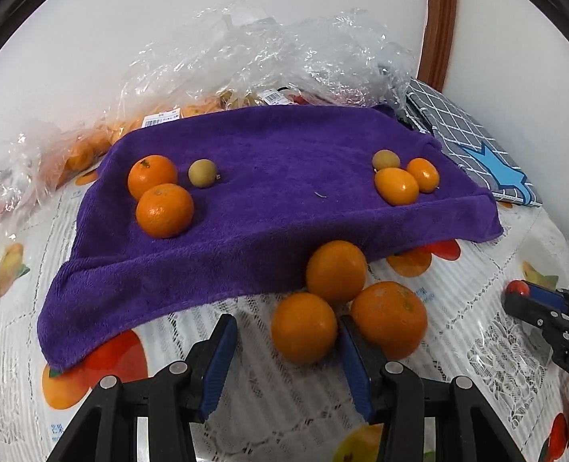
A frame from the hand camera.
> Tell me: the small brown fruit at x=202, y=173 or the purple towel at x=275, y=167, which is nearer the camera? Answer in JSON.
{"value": "small brown fruit"}
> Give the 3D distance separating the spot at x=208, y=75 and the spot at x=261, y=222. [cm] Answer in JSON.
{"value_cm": 28.1}
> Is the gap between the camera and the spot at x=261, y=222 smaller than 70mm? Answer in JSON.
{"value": false}
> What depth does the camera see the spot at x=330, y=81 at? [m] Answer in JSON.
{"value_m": 0.328}
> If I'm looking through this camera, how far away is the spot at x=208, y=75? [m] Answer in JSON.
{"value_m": 0.301}
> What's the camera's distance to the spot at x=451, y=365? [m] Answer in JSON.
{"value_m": 0.103}
